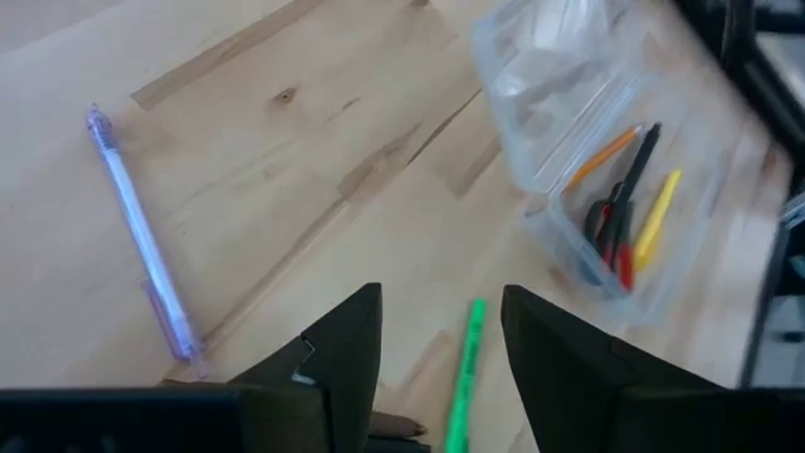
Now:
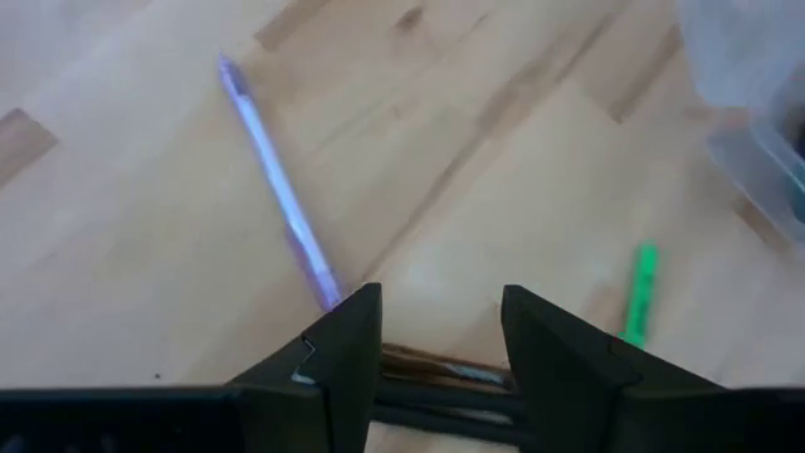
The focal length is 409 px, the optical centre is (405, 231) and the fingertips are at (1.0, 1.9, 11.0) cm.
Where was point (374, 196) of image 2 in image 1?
[236, 250]
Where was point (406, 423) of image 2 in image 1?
out of view
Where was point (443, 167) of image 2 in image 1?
[305, 227]
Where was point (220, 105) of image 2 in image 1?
[86, 155]
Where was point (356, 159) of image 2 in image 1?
[222, 215]
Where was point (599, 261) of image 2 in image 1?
[439, 313]
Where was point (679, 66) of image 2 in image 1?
[504, 158]
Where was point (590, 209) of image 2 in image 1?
[433, 269]
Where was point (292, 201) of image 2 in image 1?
[153, 251]
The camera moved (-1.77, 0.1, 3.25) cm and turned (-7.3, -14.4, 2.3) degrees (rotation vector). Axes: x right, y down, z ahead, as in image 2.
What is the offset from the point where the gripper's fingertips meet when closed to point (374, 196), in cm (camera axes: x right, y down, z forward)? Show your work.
In image 1: (236, 250)
Lens distortion: small
Without the rotation = (236, 250) rotated by (7.3, 14.4, -2.3) degrees = (347, 202)
Shift in x = 347 - 374 = -27 px
Pixels from centre = 347 - 405 = -58 px
Depth = (focal length · move right - pixels from centre · move ahead) / shift = (409 · (-1.77) - (-58) · 3.25) / (-27) = (-723.93 - (-188.5)) / (-27) = -535.43 / (-27) = 19.8 cm
Right of the camera = (x - centre x) · depth / focal length = (374 - 405) · 19.8 / 409 = -1.5 cm
Down from the camera = (y - centre y) · depth / focal length = (196 - 231) · 19.8 / 409 = -1.7 cm
Offset = (right, down, depth) - fingertips = (-1.5, -1.7, 19.8) - (1.0, 1.9, 11.0) = (-2.5, -3.6, 8.8) cm
Between the fingers? no
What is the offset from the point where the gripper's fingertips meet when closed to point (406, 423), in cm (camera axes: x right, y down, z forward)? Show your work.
In image 1: out of view, so can't triangulate
Estimated depth ≈ 18.8 cm
Right of the camera = (x - centre x) · depth / focal length = (406 - 405) · 18.8 / 409 = 0.0 cm
Down from the camera = (y - centre y) · depth / focal length = (423 - 231) · 18.8 / 409 = 8.8 cm
Offset = (right, down, depth) - fingertips = (0.0, 8.8, 18.8) - (1.0, 1.9, 11.0) = (-1.0, 6.9, 7.8) cm
Between the fingers? no
